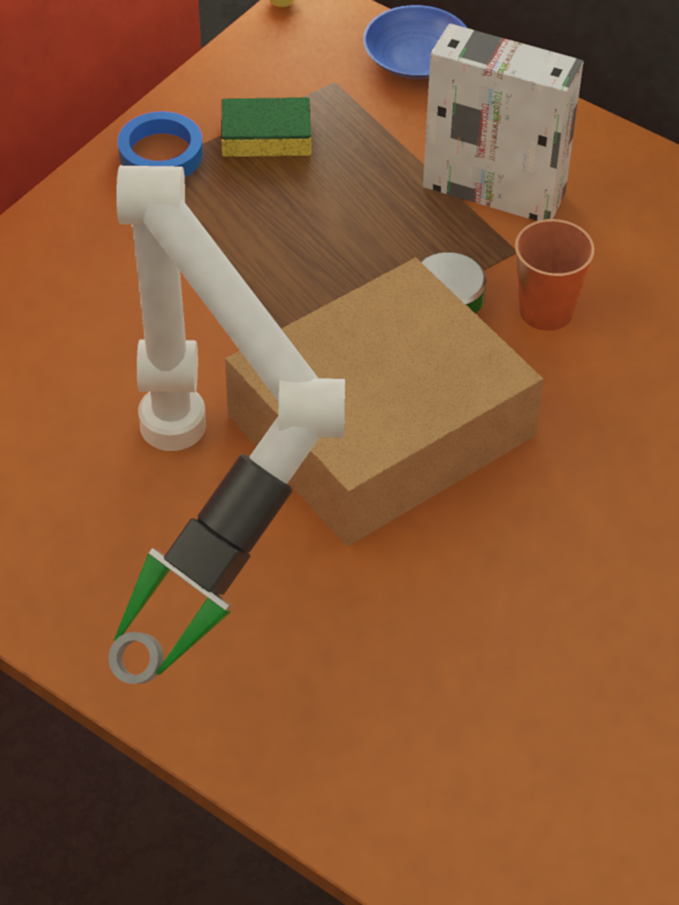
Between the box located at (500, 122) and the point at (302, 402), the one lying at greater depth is the box located at (500, 122).
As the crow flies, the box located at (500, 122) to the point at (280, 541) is 0.57 metres.
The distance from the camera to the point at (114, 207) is 2.36 metres.
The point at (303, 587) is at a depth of 2.02 metres.
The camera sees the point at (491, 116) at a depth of 2.26 metres.
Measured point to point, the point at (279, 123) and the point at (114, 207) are 0.23 metres apart.
